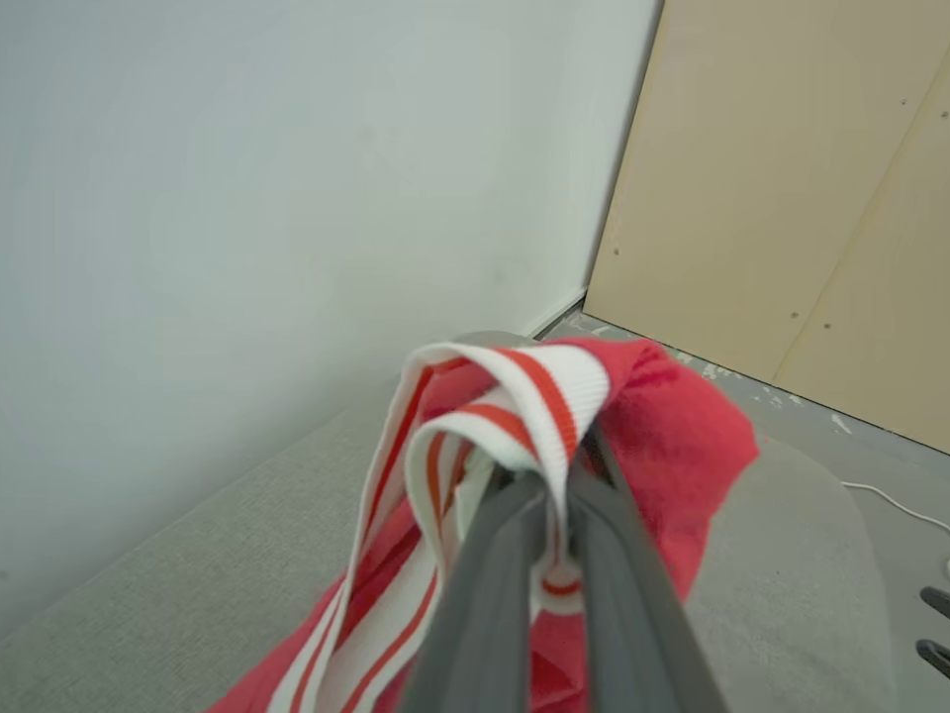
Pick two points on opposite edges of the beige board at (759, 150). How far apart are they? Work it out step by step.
Physical span ≈ 52.1 cm
Edges: (638, 104), (872, 193)
Apparent span = √((872 − 638)² + (193 − 104)²) = 250 px
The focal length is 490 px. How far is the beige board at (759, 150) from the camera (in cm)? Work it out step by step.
Depth = focal length × physical span / apparent span = 490 × 52.1 / 250 = 102.1 cm
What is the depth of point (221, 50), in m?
0.34
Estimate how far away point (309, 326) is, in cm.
52.1
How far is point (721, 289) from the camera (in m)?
1.18
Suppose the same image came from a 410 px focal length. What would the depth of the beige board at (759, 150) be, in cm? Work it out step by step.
Depth = focal length × physical span / apparent span = 410 × 52.1 / 250 = 85.4 cm
